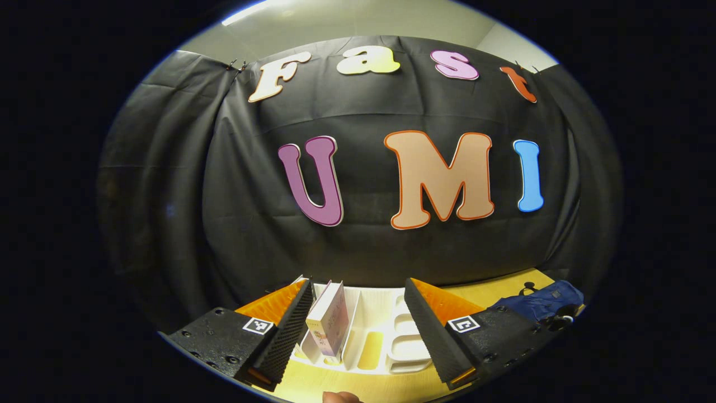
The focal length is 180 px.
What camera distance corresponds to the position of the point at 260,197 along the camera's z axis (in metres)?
0.599

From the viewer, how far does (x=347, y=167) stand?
20.51 inches

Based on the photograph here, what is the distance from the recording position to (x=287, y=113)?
524 mm

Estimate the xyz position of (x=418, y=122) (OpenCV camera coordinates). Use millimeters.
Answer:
(174, -275, 455)

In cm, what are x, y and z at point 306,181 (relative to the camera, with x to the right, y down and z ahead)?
(-16.9, -8.5, 55.7)

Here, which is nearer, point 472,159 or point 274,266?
point 472,159

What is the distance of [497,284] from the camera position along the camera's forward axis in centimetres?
49.5

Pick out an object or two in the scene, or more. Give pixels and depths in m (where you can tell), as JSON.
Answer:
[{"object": "blue schoolbag", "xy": [539, 305]}, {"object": "black cloth wall", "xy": [358, 235], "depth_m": 0.566}, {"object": "white bookshelf", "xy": [380, 336], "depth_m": 0.360}, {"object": "pale pink cover", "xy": [330, 322]}]

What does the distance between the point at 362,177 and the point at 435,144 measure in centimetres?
24.7

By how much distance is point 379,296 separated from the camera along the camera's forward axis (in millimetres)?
391

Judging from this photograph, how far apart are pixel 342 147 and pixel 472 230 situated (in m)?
0.513

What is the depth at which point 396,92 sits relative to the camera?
17.80 inches

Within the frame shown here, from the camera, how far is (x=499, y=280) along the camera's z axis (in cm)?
51.9

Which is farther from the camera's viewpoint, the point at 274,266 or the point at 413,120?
the point at 274,266

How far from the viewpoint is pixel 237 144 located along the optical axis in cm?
55.4

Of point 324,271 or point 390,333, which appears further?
point 324,271

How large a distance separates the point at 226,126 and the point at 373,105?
0.613 meters

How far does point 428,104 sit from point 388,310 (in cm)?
67.4
